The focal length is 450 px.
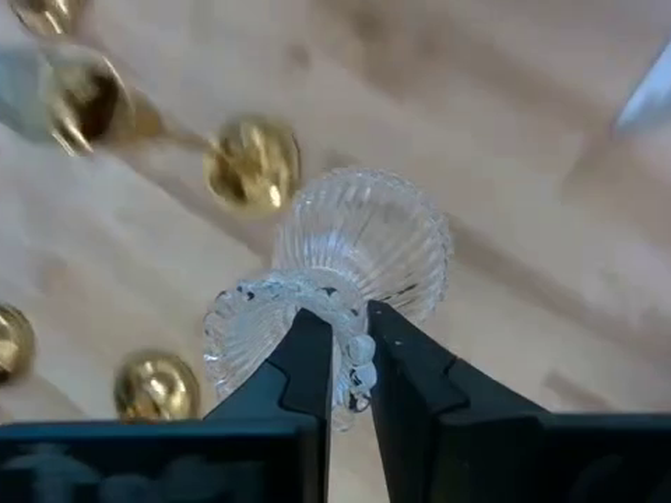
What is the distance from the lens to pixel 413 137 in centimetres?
28.3

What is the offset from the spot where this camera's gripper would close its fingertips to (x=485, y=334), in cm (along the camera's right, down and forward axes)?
(8.6, 3.3, 17.0)

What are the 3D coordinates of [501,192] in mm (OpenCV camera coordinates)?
(98, -35, 275)

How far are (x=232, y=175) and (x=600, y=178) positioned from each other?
0.726 ft

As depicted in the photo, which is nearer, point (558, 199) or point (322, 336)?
point (322, 336)

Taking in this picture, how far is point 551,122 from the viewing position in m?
0.268

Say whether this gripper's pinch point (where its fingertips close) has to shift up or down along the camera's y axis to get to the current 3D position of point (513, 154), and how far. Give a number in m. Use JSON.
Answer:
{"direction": "up", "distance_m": 0.075}

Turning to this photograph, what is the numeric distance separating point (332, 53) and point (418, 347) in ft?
0.831

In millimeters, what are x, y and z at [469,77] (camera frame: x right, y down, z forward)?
(80, -105, 275)

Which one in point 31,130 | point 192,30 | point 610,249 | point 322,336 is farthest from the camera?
point 31,130

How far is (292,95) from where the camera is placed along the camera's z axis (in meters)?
0.295

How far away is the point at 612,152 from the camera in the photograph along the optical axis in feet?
0.862

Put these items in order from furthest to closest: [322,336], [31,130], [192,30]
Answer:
[31,130] > [192,30] > [322,336]

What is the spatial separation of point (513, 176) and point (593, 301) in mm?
85

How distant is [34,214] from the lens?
33.4 centimetres

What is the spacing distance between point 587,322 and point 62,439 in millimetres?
290

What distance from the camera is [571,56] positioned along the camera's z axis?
0.869ft

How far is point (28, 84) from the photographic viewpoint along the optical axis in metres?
0.331

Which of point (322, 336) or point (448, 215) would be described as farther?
point (448, 215)

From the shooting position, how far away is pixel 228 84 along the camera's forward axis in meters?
0.303

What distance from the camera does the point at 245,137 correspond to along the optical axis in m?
0.295

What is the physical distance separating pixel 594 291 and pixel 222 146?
245 mm

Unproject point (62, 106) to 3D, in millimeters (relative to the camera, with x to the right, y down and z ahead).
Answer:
(-205, -108, 326)

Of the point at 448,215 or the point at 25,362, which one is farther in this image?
the point at 25,362

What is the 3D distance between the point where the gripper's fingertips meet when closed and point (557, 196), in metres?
0.208

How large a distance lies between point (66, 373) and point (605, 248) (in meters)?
0.378

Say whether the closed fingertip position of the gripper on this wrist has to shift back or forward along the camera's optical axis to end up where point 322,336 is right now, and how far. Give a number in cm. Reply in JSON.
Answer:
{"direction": "back", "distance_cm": 2.4}
